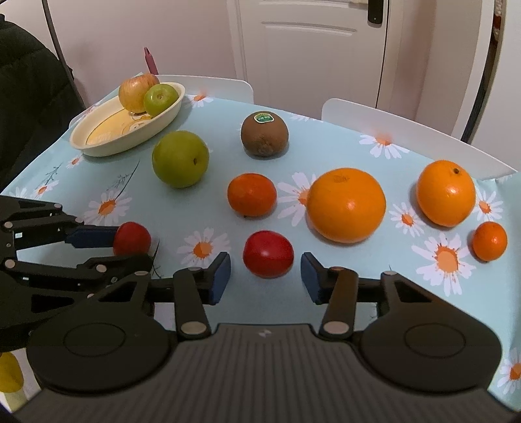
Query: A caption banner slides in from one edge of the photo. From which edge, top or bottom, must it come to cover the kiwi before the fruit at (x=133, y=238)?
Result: top
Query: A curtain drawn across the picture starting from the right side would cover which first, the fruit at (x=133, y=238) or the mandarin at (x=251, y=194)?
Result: the mandarin
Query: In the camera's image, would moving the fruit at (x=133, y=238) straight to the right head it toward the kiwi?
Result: yes
